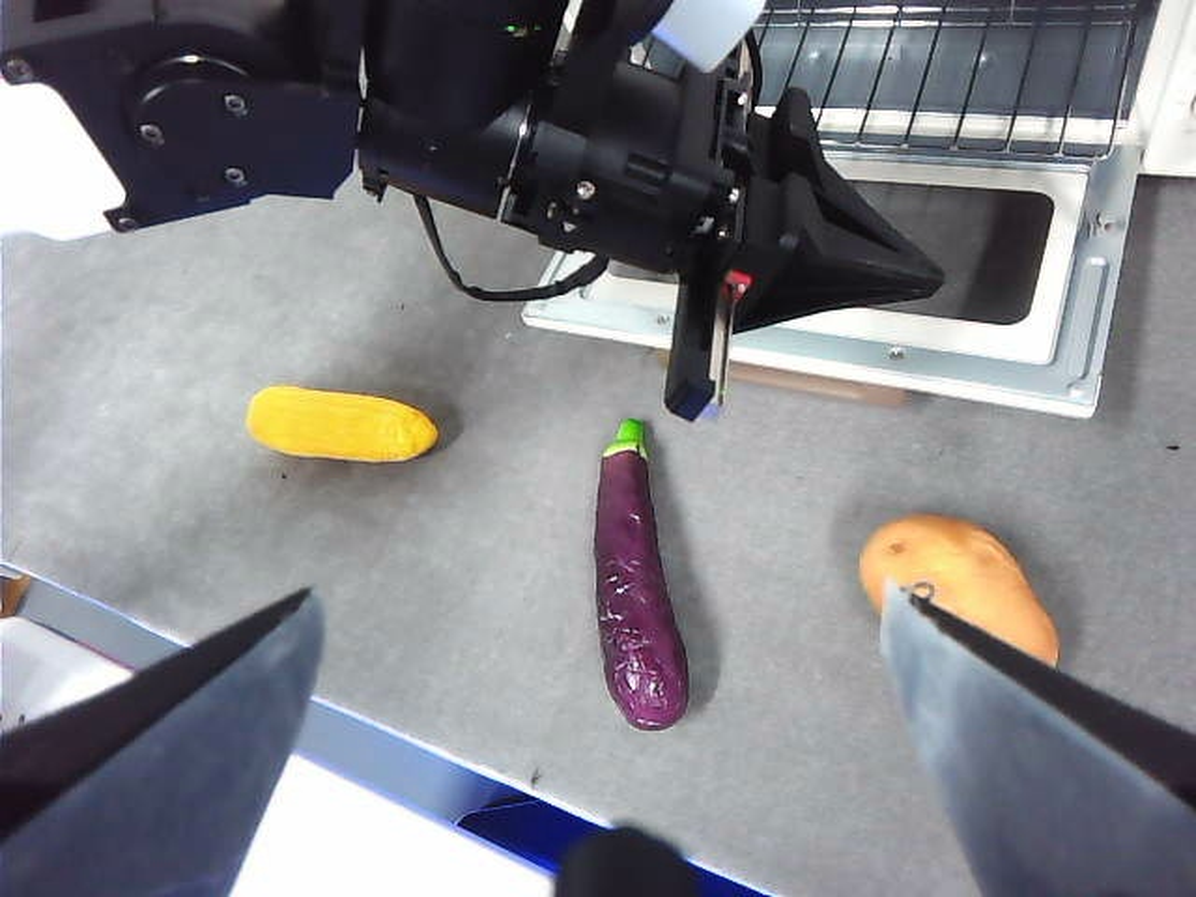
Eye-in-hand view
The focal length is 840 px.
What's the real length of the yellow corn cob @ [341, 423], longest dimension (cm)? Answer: I make the yellow corn cob @ [341, 423] about 12.7 cm.
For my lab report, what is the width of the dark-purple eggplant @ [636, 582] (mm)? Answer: Maybe 34 mm.
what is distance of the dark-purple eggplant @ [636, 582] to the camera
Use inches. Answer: 16.3 in.
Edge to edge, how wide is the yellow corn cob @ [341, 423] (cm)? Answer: It measures about 4.0 cm.
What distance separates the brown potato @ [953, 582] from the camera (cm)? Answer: About 35.4 cm.
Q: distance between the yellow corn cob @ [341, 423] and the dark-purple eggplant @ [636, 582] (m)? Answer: My estimate is 0.214 m.
